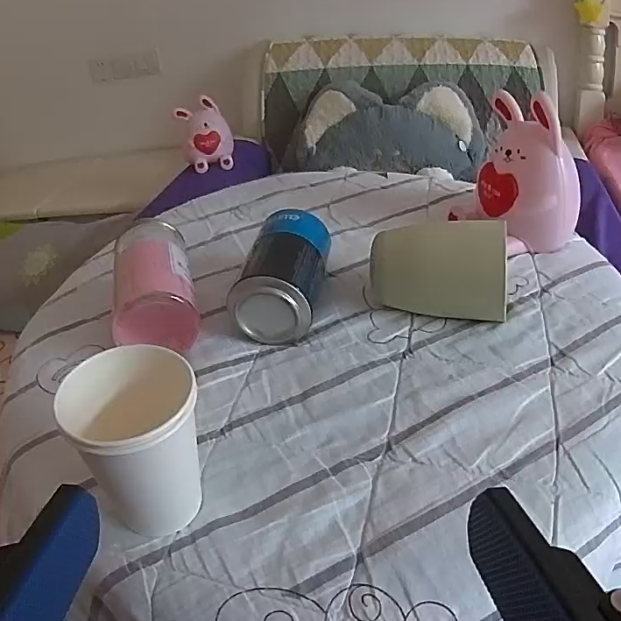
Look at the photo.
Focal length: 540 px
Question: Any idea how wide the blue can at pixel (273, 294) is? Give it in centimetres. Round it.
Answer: roughly 6 centimetres

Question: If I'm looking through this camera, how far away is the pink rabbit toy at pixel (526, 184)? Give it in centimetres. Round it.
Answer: roughly 42 centimetres

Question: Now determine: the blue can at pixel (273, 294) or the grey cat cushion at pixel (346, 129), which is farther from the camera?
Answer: the grey cat cushion

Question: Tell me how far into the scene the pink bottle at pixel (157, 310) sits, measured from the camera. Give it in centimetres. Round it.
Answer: roughly 38 centimetres

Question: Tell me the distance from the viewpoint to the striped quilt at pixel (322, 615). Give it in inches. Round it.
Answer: roughly 10 inches

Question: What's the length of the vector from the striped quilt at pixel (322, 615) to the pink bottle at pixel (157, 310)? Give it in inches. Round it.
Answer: roughly 9 inches

